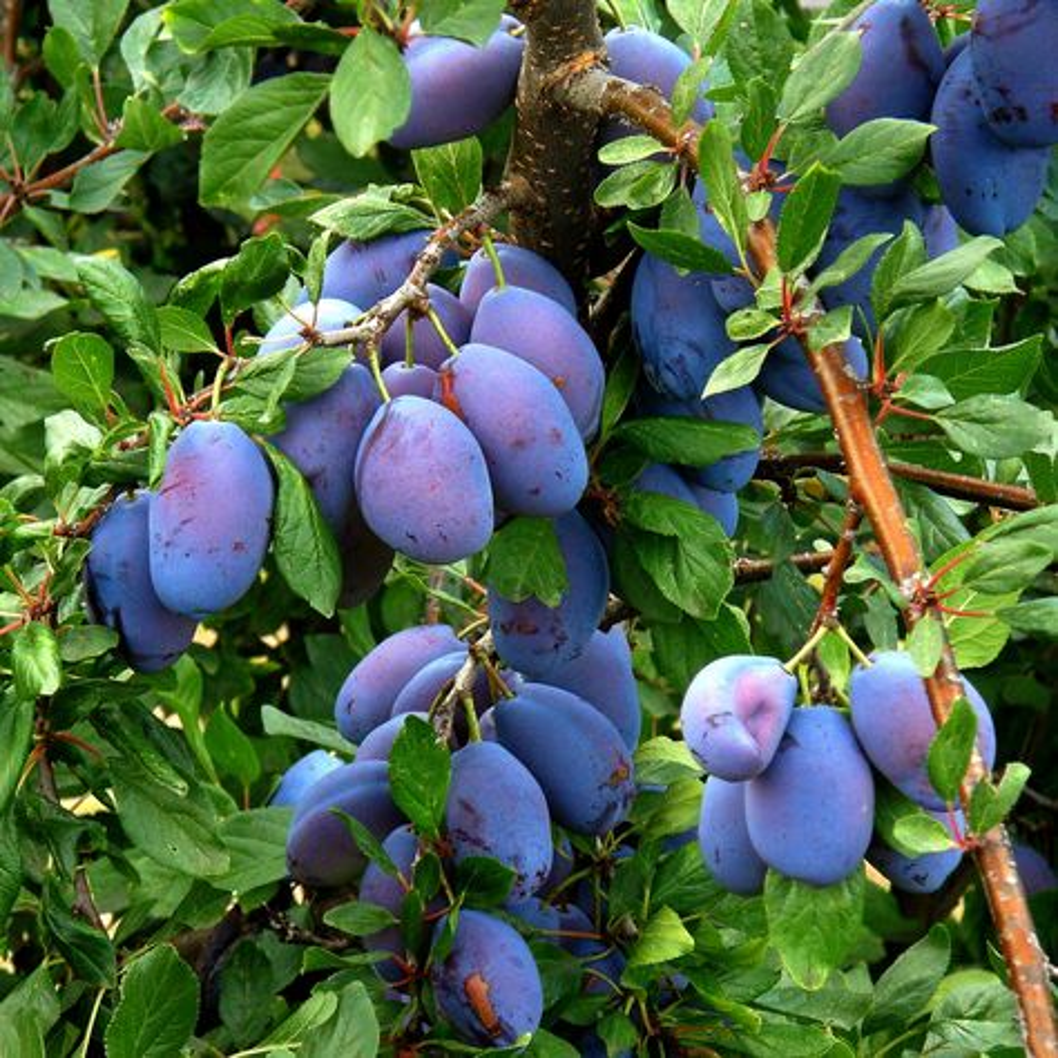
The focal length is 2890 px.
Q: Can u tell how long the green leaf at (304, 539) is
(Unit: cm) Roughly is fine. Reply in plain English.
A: 5 cm or so.
